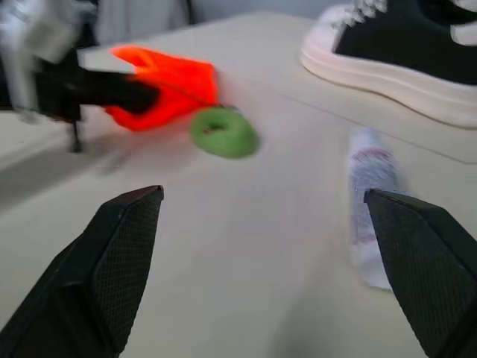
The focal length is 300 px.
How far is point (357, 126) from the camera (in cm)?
30.1
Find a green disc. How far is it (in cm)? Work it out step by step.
Position in the image: (220, 130)
Edges: (190, 132), (256, 132)
Span in the image = 256 - 190 = 66 px
Real span: about 6.4 cm
Distance = focal length * real span / span in the image = 300 * 6.4 / 66 = 29.1 cm
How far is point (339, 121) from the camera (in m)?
0.310
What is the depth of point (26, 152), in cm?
29.2
